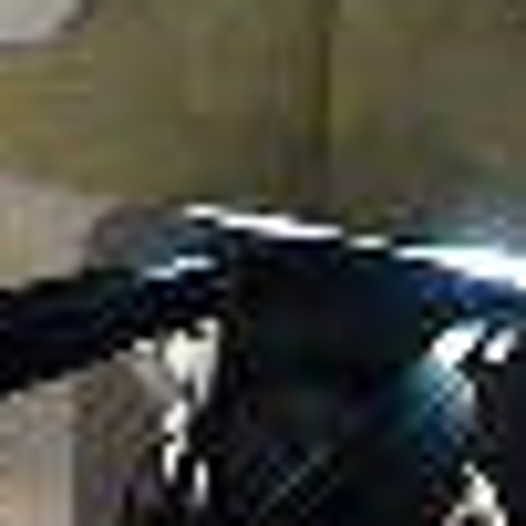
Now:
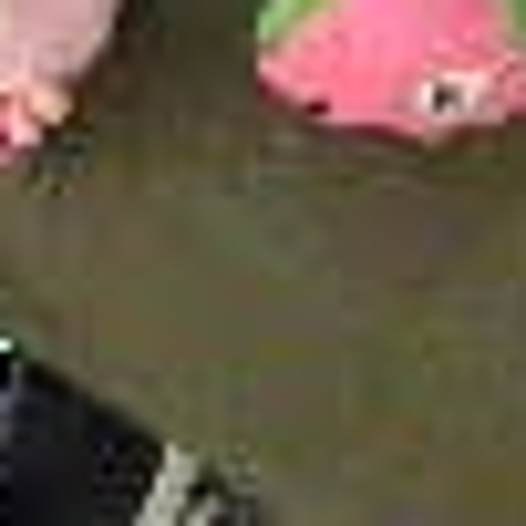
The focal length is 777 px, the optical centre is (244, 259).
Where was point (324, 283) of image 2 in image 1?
out of view
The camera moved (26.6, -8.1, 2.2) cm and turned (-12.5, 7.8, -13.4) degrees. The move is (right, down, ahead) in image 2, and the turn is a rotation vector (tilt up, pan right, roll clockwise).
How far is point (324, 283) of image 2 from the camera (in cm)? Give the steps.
Match in image 1: out of view, so can't triangulate
Depth ≈ 28.7 cm
